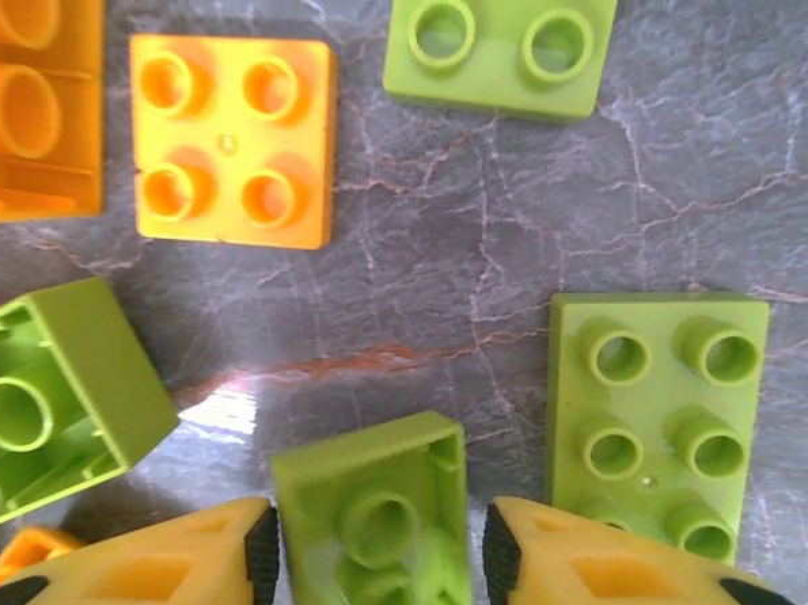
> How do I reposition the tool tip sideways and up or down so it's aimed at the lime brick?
left 0.1 in / up 0.3 in
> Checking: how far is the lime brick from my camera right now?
3.4 in
